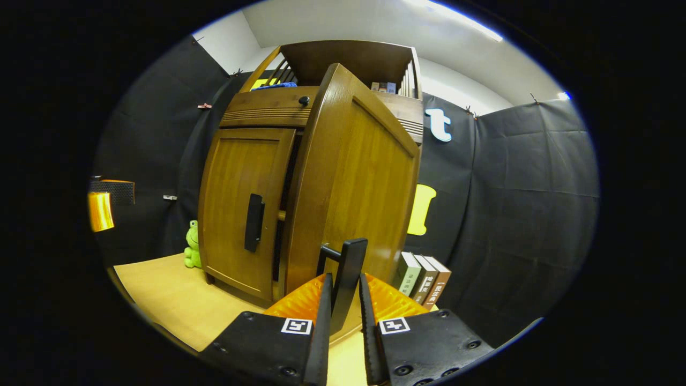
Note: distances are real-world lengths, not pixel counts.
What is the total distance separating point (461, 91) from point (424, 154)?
1.03 meters

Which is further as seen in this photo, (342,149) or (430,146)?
(430,146)

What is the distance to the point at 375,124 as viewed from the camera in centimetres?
20.3

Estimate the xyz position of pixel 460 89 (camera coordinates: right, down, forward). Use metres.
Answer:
(1.084, -1.140, 1.017)

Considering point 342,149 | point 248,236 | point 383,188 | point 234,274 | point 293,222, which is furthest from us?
point 234,274

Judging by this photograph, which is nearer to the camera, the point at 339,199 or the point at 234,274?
the point at 339,199

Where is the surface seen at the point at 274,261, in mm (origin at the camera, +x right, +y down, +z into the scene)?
(-181, 190, 394)

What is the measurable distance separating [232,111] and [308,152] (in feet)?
1.58

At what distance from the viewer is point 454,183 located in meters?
0.92

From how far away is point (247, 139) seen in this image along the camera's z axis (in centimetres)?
37.4

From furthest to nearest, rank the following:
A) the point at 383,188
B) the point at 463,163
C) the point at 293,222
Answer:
the point at 463,163, the point at 383,188, the point at 293,222

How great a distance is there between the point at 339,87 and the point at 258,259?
0.45 m

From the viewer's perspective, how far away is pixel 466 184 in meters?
0.91

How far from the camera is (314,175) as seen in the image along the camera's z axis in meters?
0.13

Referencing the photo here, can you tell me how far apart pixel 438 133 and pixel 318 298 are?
113.1 centimetres

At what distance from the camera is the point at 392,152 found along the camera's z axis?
247 millimetres

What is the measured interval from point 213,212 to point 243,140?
24.0cm

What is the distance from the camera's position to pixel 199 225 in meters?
0.38

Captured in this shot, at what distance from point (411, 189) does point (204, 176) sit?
0.55 metres

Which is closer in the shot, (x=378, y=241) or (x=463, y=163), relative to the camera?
(x=378, y=241)

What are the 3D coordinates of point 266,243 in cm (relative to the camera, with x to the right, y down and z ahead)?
(-19.0, 12.7, 37.3)

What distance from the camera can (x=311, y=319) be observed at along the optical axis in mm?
70

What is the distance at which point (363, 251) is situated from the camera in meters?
0.13
